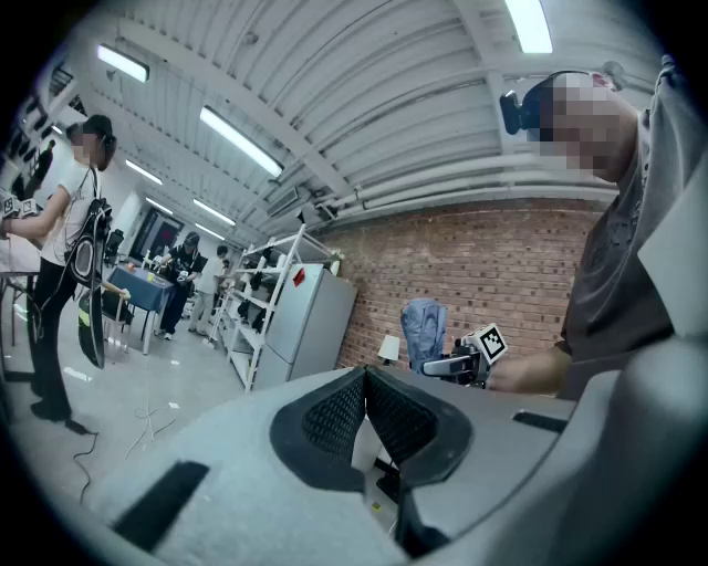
If I'm looking through this camera, how far away is the point at (325, 260)? Use centimetres. Just the number. 226
If I'm looking through this camera, how far away is the point at (326, 208)? Use centimetres. Just the number. 227
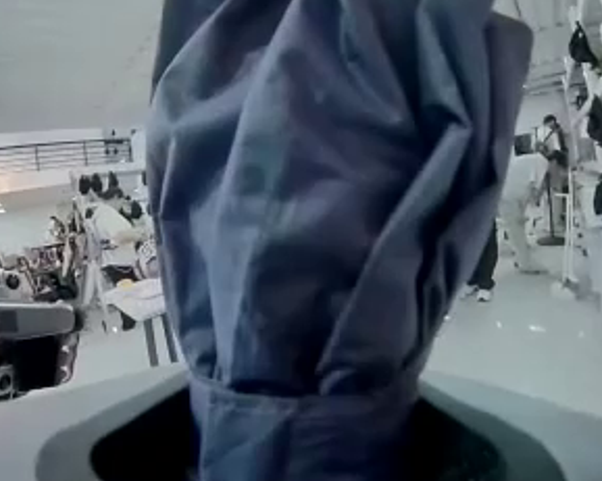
If I'm looking through this camera, how far away is the point at (569, 246)? Use centimetres. Just the number. 205
If I'm looking through this camera, how far away is the point at (117, 82)? Use centimetres. Just the number. 328
